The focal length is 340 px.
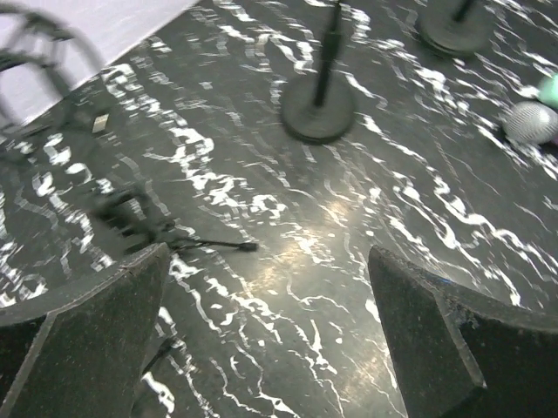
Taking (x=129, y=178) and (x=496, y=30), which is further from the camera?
(x=496, y=30)

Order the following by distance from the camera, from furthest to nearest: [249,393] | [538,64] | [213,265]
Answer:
[538,64]
[213,265]
[249,393]

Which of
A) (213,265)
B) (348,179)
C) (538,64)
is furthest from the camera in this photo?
(538,64)

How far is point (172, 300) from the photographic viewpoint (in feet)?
1.36

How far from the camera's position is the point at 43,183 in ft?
1.50

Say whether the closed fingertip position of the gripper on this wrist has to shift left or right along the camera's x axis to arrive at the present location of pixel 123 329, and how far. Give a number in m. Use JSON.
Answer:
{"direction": "left", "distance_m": 0.044}

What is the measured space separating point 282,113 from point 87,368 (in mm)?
432

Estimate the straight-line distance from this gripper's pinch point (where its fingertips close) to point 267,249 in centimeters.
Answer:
28.3

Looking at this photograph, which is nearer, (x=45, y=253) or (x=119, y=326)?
(x=119, y=326)

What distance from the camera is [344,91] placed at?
48.8cm

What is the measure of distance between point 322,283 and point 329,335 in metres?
0.06

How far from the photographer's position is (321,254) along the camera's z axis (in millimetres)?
428

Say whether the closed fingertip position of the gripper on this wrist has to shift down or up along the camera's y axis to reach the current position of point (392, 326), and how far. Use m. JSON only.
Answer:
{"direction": "down", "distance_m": 0.023}

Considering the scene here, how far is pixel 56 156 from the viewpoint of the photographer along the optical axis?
1.542 ft

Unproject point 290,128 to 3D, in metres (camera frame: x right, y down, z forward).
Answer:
(0.025, -0.114, 0.468)

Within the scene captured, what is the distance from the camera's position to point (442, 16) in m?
0.51

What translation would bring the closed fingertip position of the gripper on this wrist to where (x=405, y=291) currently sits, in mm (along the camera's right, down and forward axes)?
(45, 8, -39)

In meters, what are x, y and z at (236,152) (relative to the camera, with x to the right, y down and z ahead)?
(-0.049, -0.081, 0.469)

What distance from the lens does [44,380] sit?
69 millimetres

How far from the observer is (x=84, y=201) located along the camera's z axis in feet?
1.48

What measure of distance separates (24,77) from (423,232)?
21.89 inches

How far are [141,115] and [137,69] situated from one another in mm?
81

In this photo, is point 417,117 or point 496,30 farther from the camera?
point 496,30

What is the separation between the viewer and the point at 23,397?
66 mm

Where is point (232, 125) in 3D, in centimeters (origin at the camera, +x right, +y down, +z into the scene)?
(-5.7, -12.1, 48.1)

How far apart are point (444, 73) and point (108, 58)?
0.50 meters

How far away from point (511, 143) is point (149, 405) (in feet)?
1.88
